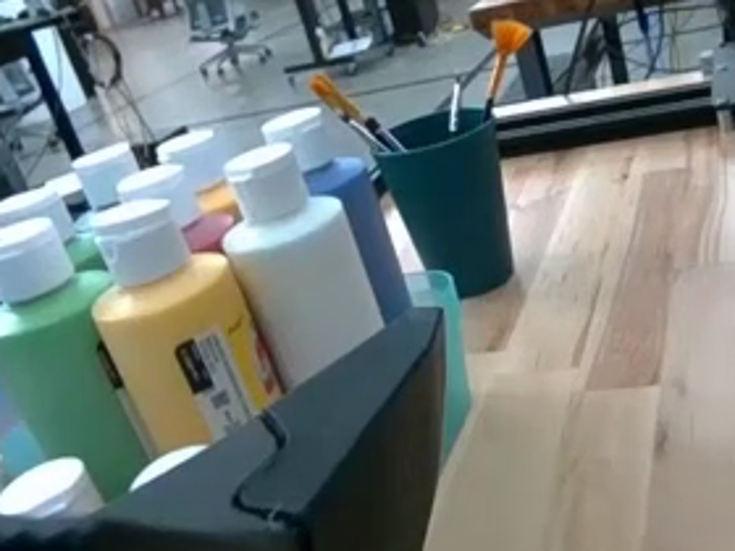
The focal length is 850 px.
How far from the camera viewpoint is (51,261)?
12.41 inches

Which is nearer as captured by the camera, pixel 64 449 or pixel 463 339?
pixel 64 449

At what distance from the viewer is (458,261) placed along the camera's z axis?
1.600 feet

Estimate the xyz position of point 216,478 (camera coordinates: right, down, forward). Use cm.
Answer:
(-1.1, 1.5, 6.9)

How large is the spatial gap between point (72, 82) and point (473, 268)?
3562 millimetres

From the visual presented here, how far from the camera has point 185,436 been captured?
0.997 ft

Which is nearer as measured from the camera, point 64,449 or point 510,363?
point 64,449

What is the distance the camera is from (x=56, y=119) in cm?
353.4

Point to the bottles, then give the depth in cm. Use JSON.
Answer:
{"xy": [198, 303], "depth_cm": 29.3}

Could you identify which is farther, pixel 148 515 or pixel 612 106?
pixel 612 106

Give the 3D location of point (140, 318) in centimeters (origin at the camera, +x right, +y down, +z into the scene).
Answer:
(-7.0, 1.3, 29.0)

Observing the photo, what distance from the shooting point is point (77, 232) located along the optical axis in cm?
34.0

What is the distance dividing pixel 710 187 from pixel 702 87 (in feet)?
0.60

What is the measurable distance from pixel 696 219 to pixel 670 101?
0.21m

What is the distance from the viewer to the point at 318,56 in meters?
4.26

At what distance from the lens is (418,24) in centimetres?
425.2

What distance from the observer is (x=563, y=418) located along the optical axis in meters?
0.36

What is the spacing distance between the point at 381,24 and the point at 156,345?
4.17m
